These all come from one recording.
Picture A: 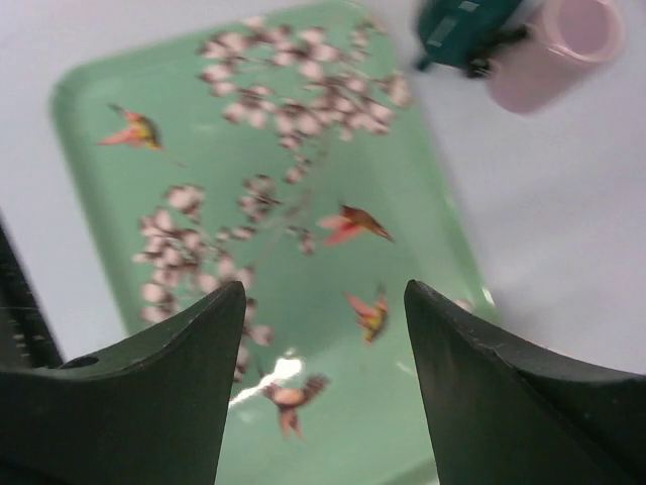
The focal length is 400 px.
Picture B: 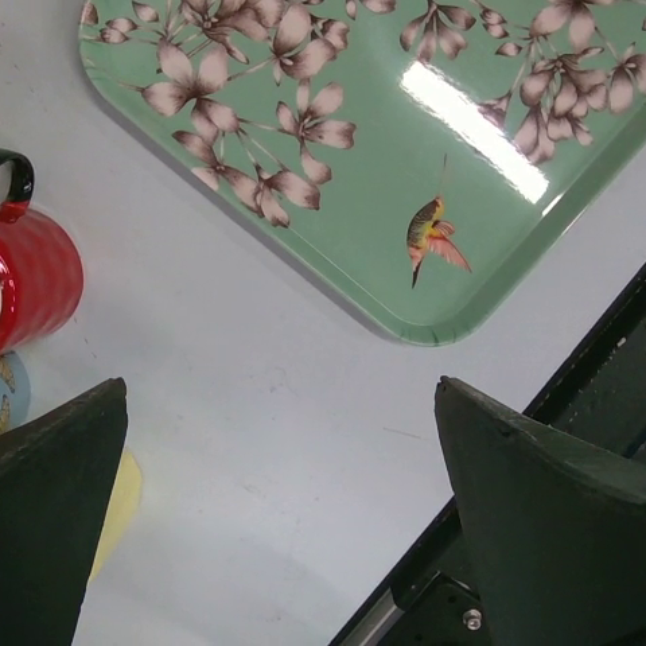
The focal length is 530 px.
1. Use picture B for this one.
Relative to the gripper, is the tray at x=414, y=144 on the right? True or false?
true
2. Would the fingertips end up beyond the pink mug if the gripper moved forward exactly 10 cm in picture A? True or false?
false
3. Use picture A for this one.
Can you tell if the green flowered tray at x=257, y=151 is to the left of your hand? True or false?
true
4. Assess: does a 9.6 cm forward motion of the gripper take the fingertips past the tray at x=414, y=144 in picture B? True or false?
false
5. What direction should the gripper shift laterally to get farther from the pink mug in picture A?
left
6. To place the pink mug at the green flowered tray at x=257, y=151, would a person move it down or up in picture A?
down
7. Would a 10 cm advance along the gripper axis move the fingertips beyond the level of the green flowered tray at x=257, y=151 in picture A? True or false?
false
